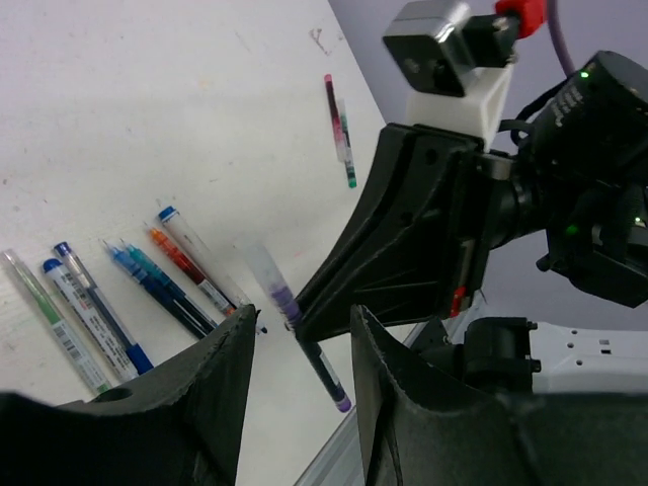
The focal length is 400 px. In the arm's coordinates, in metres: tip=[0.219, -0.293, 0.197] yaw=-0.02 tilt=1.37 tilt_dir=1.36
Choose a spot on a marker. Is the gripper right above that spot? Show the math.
Marker: pixel (73, 346)
Spot straight below the gripper: (129, 366)
Offset right in the image ≈ -0.035 m
Offset up in the image ≈ 0.007 m
Image right, in the arm's axes = (cos(yaw), sin(yaw)) = (cos(-0.02), sin(-0.02)) = (1.000, -0.020)
Image up, in the arm's axes = (-sin(yaw), cos(yaw)) = (0.020, 1.000)
Move = offset right · image right + offset up · image up = -0.035 · (1.000, -0.020) + 0.007 · (0.020, 1.000) = (-0.035, 0.008) m
Target = tip + move = (0.219, -0.293) + (-0.035, 0.008) = (0.184, -0.285) m
Length of the move = √((-0.035)² + 0.008²) = 0.036 m
Lined up (within 0.02 m)? 0.036 ≥ 0.02, so no
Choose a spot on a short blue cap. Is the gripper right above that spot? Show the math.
Short blue cap: pixel (62, 248)
Spot straight below the gripper: (129, 366)
Offset right in the image ≈ -0.057 m
Offset up in the image ≈ 0.068 m
Image right, in the arm's axes = (cos(yaw), sin(yaw)) = (cos(-0.02), sin(-0.02)) = (1.000, -0.020)
Image up, in the arm's axes = (-sin(yaw), cos(yaw)) = (0.020, 1.000)
Move = offset right · image right + offset up · image up = -0.057 · (1.000, -0.020) + 0.068 · (0.020, 1.000) = (-0.056, 0.069) m
Target = tip + move = (0.219, -0.293) + (-0.056, 0.069) = (0.163, -0.224) m
Length of the move = √((-0.056)² + 0.069²) = 0.089 m
Lined up (within 0.02 m)? 0.089 ≥ 0.02, so no
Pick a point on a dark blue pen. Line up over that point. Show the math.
Dark blue pen: pixel (149, 284)
Spot straight below the gripper: (129, 366)
Offset right in the image ≈ 0.003 m
Offset up in the image ≈ 0.060 m
Image right, in the arm's axes = (cos(yaw), sin(yaw)) = (cos(-0.02), sin(-0.02)) = (1.000, -0.020)
Image up, in the arm's axes = (-sin(yaw), cos(yaw)) = (0.020, 1.000)
Move = offset right · image right + offset up · image up = 0.003 · (1.000, -0.020) + 0.060 · (0.020, 1.000) = (0.004, 0.060) m
Target = tip + move = (0.219, -0.293) + (0.004, 0.060) = (0.223, -0.233) m
Length of the move = √(0.004² + 0.060²) = 0.060 m
Lined up to begin with (within 0.02 m)? 0.060 ≥ 0.02, so no
